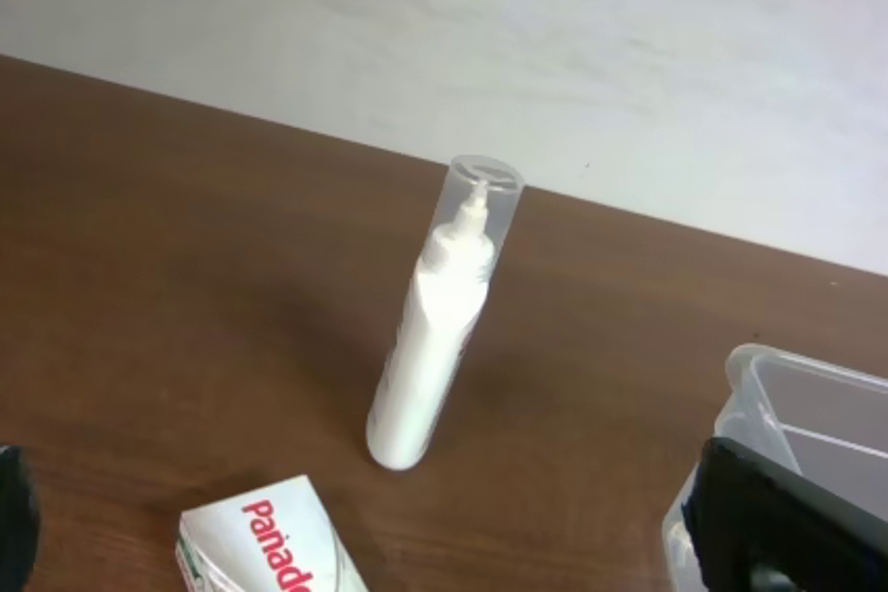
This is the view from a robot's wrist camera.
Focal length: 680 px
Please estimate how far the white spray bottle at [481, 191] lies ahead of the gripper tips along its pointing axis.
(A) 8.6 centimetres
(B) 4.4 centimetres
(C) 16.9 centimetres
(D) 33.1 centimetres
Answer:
(C)
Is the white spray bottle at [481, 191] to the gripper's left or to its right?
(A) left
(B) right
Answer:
(B)
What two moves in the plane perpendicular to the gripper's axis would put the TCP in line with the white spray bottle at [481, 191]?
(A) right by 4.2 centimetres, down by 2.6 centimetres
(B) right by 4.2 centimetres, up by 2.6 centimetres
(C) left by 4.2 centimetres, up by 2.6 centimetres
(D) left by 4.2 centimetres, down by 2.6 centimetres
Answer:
(A)
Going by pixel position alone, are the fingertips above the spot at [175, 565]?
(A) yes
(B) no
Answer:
(A)
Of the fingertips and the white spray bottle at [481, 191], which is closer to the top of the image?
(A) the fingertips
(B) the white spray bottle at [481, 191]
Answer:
(B)
